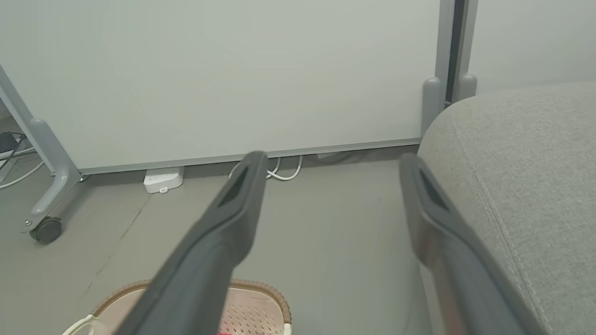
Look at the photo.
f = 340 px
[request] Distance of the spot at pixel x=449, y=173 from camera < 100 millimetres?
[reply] No.
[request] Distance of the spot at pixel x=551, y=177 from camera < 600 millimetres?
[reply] Yes.
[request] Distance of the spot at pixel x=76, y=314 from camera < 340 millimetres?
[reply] No.
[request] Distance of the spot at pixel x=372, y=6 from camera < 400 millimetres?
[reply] No.
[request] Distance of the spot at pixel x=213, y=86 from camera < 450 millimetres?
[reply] No.
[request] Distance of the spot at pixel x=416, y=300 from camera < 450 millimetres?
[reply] No.
